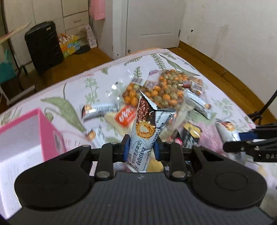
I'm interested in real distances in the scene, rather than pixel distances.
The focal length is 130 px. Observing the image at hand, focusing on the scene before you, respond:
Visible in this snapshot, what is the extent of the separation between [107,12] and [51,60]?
793 mm

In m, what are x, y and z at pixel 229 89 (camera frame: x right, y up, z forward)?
(0.992, 0.188, 1.179)

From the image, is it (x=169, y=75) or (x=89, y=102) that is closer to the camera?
(x=89, y=102)

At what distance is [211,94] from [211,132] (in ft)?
0.480

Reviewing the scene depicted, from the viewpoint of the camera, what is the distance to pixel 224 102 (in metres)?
0.367

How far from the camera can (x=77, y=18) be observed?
3.876 feet

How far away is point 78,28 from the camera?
127.3cm

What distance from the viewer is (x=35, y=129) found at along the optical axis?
0.201m

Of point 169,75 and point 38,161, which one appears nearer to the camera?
point 38,161

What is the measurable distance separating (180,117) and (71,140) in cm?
25.5

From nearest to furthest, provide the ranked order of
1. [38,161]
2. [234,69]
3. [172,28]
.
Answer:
1. [38,161]
2. [234,69]
3. [172,28]

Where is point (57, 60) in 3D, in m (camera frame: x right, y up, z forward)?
(-0.947, 0.532, 1.193)

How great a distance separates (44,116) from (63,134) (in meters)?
0.087

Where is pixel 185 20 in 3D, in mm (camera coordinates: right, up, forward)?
(601, 1143, 1361)

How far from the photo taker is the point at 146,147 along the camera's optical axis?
121 millimetres

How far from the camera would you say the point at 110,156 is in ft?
0.265

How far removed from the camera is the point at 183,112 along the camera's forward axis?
0.960 feet

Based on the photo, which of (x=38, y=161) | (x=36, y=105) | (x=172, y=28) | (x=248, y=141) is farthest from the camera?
(x=172, y=28)

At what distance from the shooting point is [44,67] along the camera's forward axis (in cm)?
111.3

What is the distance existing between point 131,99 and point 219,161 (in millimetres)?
238

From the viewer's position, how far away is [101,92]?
0.359m

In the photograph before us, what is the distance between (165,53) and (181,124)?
390 millimetres
